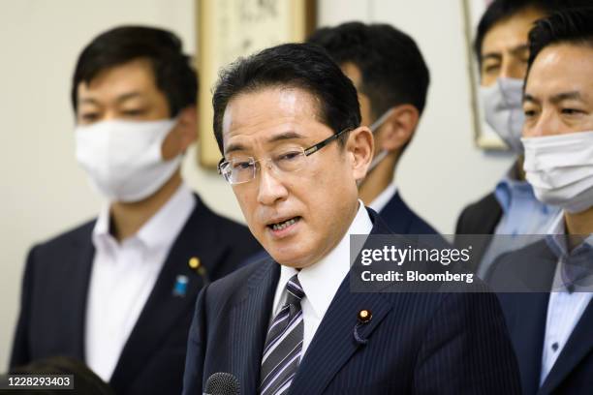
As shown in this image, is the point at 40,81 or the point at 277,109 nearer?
the point at 277,109

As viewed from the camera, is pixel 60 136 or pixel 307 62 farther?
pixel 60 136

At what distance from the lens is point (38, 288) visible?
243 inches

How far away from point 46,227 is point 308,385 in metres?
7.06

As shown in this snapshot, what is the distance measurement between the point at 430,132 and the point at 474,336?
3956 mm

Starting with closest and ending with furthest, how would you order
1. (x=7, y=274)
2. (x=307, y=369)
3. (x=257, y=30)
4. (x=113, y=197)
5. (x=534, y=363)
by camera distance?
1. (x=307, y=369)
2. (x=534, y=363)
3. (x=113, y=197)
4. (x=257, y=30)
5. (x=7, y=274)

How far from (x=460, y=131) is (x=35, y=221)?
391 centimetres

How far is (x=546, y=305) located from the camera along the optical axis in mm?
4227

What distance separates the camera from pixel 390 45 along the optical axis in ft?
17.2

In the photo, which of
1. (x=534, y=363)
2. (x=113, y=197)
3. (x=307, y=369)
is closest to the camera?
(x=307, y=369)

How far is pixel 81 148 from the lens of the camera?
20.1ft

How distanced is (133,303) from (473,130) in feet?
5.09

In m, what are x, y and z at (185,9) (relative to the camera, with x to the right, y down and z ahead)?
(-0.59, -1.00, 9.49)

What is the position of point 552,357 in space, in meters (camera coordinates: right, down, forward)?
(0.59, 0.37, 4.07)

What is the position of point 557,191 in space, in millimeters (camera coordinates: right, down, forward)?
(640, -15, 4363)

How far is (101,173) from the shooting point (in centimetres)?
606

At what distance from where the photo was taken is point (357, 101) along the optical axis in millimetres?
3604

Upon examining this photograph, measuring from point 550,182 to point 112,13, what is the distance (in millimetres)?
5734

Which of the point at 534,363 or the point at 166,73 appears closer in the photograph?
the point at 534,363

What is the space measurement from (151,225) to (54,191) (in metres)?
4.14

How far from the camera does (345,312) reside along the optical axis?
3238mm

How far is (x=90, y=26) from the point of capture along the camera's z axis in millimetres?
9844

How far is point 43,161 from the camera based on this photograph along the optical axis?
10.0 meters
